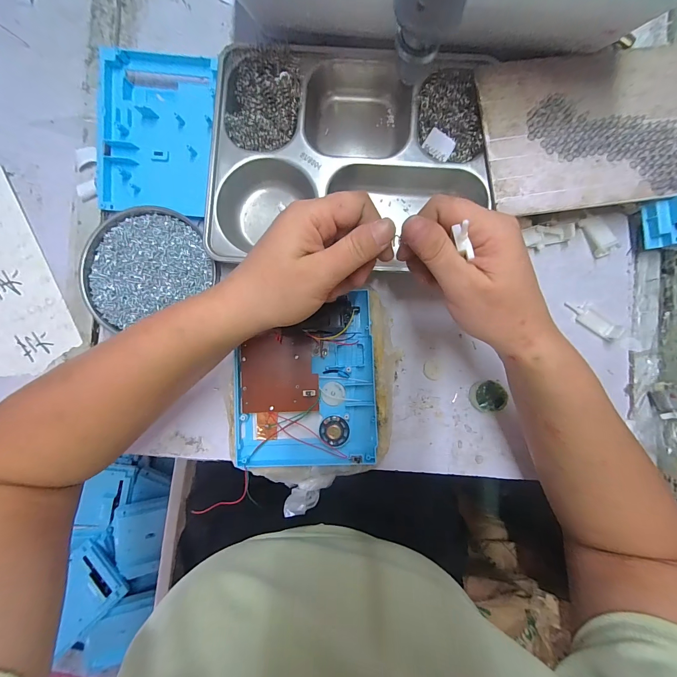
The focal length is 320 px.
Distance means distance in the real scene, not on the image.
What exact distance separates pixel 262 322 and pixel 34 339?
312mm

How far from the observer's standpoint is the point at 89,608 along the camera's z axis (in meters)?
0.597

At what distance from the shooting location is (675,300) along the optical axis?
334 millimetres

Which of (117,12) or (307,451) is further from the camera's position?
(117,12)

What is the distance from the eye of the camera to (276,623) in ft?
0.676

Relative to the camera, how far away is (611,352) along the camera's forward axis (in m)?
0.340

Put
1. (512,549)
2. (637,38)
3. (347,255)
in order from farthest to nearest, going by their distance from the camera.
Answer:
(512,549)
(637,38)
(347,255)

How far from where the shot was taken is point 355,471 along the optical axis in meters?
0.308

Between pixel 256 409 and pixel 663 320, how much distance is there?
43.6 centimetres

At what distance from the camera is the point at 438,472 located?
13.21 inches

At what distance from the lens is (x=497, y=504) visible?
1001 mm

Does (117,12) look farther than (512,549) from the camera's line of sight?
No

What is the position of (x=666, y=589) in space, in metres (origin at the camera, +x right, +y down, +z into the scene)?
(0.223, 0.171, 0.217)

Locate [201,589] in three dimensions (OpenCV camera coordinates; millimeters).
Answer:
(-100, 184, 234)

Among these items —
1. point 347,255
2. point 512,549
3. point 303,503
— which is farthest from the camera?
point 512,549

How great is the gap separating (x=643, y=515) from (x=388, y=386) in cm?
20.6

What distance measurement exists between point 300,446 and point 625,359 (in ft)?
1.154

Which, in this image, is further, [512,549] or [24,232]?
[512,549]

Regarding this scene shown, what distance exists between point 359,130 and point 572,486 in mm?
394

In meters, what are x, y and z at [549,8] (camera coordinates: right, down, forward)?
(0.178, -0.278, 0.270)

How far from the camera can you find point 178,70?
34.1 cm

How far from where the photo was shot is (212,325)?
203 mm

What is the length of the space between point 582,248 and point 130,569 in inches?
36.80
